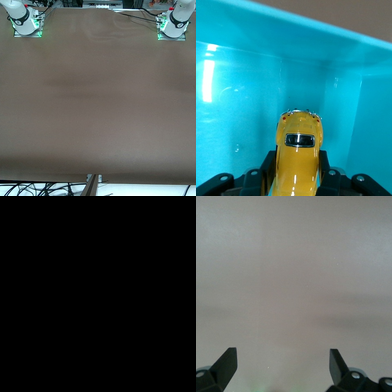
Question: Can you tell if the car at [297, 143] is more than 30 centimeters away from the camera? Write 1 for yes and 0 for no.
Answer: 0

Question: The spot at pixel [335, 64] is how far from the camera? [centimetres]
Answer: 17.5 centimeters

Question: what is distance of the bin at [236, 102] to the camera
[centimetres]
Answer: 17.9 centimeters

